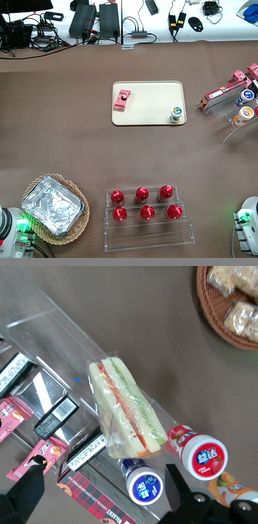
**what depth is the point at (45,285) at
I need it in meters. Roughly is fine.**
Approximately 0.41 meters

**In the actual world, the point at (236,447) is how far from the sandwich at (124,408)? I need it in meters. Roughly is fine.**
Approximately 0.43 meters

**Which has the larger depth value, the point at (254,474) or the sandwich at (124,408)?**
The point at (254,474)

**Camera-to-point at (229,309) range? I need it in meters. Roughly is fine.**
Approximately 0.46 meters

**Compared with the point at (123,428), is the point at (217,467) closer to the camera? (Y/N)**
N

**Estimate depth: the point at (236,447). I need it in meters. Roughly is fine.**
Approximately 0.54 meters

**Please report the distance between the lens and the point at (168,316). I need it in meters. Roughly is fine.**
Approximately 0.47 meters

